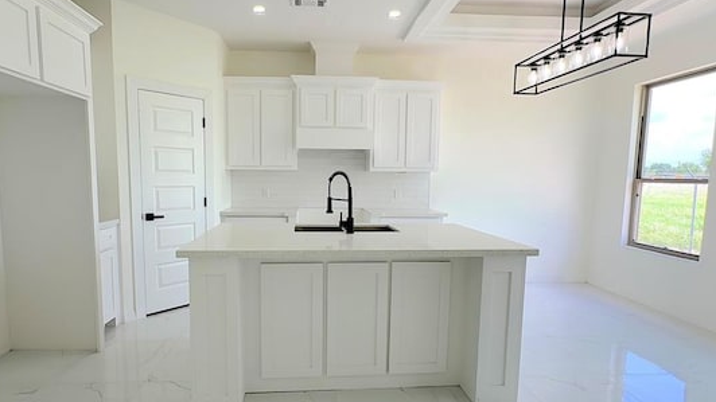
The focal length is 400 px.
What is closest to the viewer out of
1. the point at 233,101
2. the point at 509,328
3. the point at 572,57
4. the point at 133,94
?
the point at 509,328

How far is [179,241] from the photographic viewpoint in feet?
12.3

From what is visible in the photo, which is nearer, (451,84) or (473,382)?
(473,382)

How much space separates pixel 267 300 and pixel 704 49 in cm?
425

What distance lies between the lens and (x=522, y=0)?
394 cm

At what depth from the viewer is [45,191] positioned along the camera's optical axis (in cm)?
261

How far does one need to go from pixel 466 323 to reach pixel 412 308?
33 cm

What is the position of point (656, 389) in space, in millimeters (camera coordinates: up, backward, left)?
(-1149, -2536, -1805)

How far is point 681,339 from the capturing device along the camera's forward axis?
3.36m

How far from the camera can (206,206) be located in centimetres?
395

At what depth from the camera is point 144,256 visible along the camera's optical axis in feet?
11.4

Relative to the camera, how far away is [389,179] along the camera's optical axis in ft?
16.1

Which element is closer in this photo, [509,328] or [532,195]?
[509,328]

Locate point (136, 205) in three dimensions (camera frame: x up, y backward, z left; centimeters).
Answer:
(-4, -341, 195)

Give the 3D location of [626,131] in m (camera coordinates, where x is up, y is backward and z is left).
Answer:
(0.76, -4.63, -2.92)

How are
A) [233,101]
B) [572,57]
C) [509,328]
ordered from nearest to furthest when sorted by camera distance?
1. [509,328]
2. [572,57]
3. [233,101]

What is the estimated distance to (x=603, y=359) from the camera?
2943 mm

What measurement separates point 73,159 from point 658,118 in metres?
5.33

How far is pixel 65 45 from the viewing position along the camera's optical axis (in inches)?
93.7

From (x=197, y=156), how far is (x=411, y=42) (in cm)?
252

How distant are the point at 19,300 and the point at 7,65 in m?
1.71

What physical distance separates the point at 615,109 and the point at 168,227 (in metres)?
5.00

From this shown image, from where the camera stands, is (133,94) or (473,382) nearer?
(473,382)
